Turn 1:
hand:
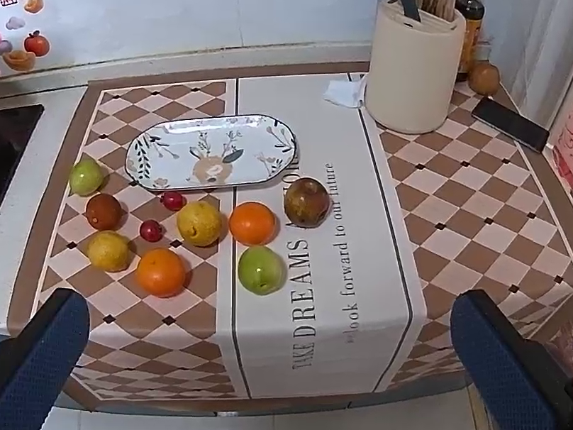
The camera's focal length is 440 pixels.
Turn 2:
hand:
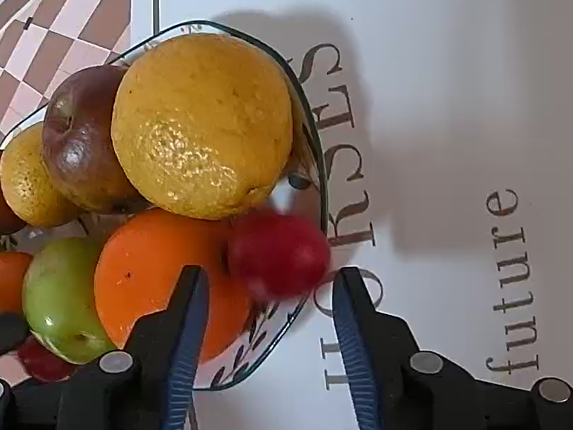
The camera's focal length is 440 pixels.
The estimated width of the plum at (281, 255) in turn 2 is three centimetres.
